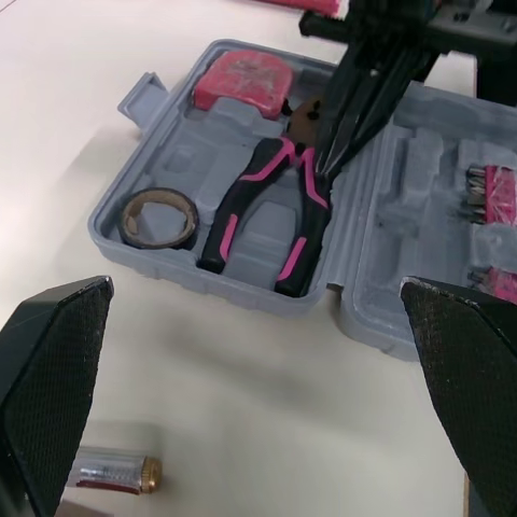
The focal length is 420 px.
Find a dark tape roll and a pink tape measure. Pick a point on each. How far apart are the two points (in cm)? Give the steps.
Dark tape roll: at (137, 219), depth ≈ 22.6 cm
Pink tape measure: at (245, 81), depth ≈ 27.9 cm
Gap in the image plane ≈ 11.4 cm
Depth gap = 27.9 − 22.6 = 5.3 cm
Total distance = √(gap in the image plane² + depth gap²) = √(11.4² + 5.3²) = 12.6 cm
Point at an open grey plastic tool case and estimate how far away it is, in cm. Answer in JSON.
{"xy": [186, 270], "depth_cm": 20.0}
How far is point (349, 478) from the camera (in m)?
0.168
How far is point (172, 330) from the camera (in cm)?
20.1
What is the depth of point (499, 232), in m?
0.219
